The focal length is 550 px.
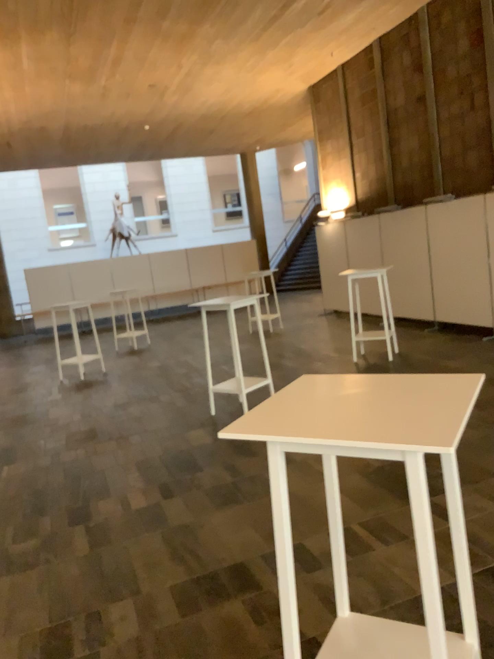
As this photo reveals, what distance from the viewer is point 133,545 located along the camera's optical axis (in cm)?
326

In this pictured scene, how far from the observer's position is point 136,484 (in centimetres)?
415

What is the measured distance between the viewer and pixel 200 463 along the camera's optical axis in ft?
14.3

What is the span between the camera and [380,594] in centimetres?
251

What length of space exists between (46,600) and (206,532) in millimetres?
916

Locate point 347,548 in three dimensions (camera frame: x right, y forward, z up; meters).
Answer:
(0.53, 2.87, -1.17)

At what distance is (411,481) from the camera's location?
4.36ft

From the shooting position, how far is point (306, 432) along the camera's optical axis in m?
1.37

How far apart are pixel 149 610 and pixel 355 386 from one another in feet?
5.71

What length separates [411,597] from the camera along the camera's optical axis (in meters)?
2.50

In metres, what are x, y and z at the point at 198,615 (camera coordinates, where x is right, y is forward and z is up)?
(-0.22, 2.57, -1.36)

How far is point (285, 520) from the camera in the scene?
59.0 inches

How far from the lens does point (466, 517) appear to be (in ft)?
9.62

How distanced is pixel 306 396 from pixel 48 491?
10.7ft

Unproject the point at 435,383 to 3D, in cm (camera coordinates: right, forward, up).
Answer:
(55, 161, -18)

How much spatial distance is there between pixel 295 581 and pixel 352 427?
1492 millimetres
